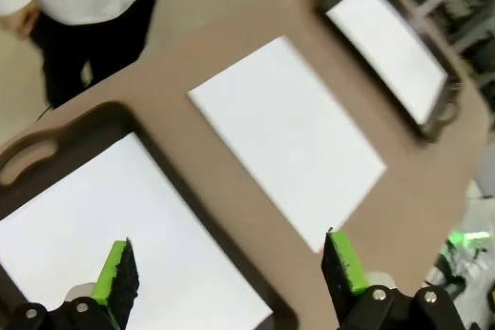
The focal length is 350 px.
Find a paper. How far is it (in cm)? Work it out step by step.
Position in the image: (270, 108)
Opposite edges: (234, 64), (353, 211)
Span in pixels = √((353 - 234)² + (211 - 64)²) = 189 px
Physical span ≈ 29.7 cm
Depth = focal length × physical span / span in pixels = 350 × 29.7 / 189 = 55.0 cm
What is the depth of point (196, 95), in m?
0.488
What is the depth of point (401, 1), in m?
0.714
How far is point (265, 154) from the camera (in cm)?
48.8
